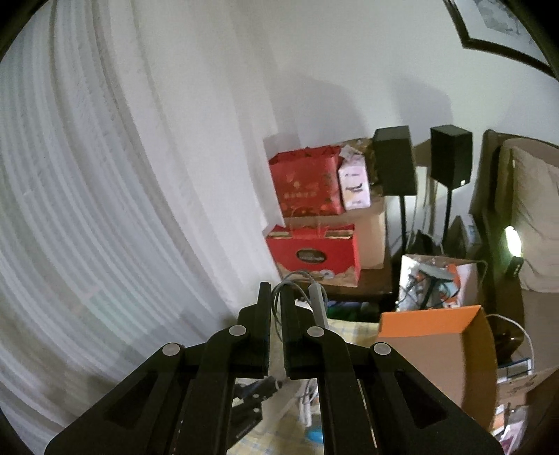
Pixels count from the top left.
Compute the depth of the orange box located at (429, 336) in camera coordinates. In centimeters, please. 34.3 cm.
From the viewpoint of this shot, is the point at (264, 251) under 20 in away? No.
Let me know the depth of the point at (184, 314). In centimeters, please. 58.7 cm.
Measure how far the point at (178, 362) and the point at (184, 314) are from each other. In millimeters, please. 613 mm.
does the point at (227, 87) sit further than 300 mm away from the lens Yes.
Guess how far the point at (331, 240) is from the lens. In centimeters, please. 67.6 cm.
